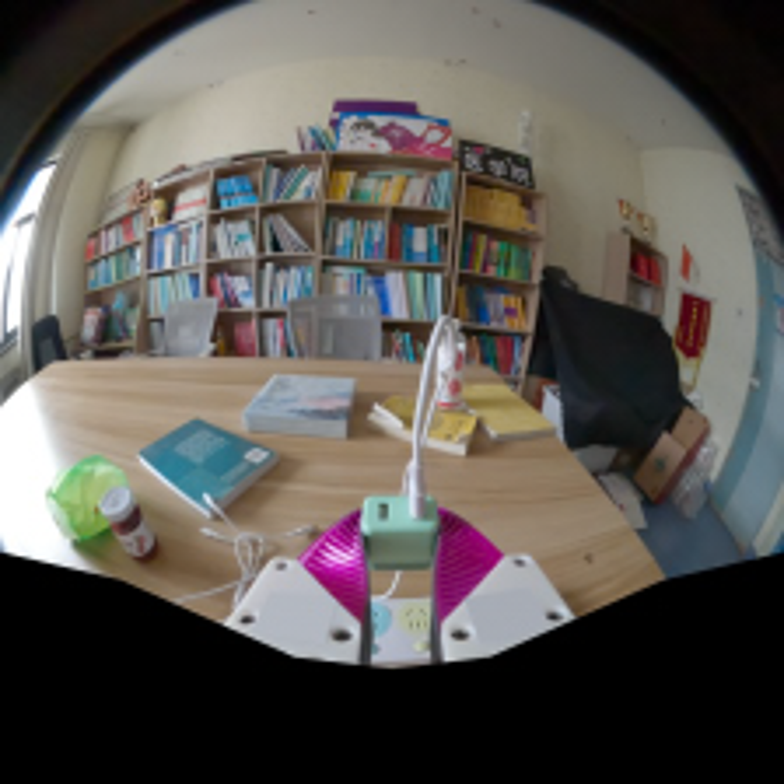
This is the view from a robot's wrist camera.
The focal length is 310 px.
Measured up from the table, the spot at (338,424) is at 32 millimetres.
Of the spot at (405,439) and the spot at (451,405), the spot at (451,405) is higher.
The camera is 315 millimetres above the table.
